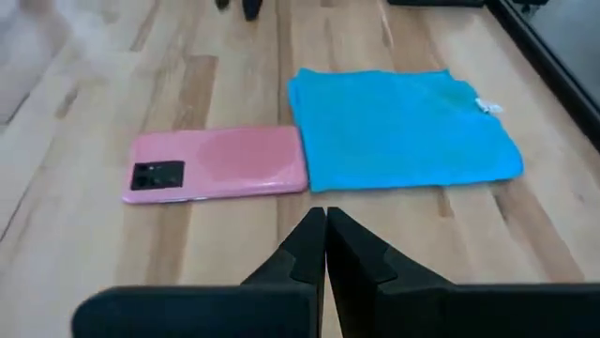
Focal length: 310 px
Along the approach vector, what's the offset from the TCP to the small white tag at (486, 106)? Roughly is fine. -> That'd be 24 cm.
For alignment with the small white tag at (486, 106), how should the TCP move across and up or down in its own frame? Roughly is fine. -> 19 cm right and 0 cm up.
